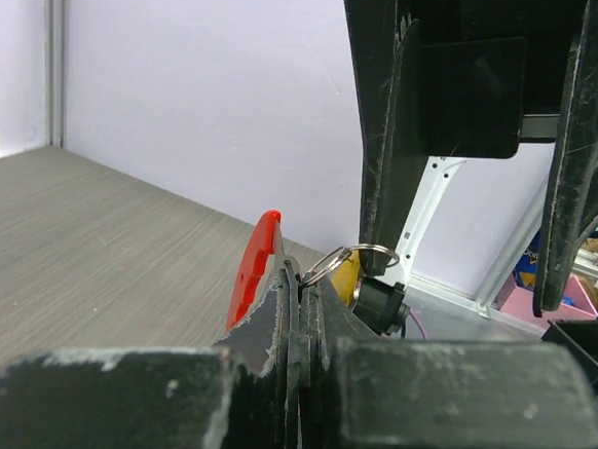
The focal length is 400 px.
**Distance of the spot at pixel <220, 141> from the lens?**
84.1 cm.

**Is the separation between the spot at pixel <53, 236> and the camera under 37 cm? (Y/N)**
N.

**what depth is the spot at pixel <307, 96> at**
76.0 cm.

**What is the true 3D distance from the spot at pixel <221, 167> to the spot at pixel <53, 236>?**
34.2 cm.

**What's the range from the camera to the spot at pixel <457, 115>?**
16.2 cm.

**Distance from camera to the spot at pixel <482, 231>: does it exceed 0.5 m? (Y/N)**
Y.

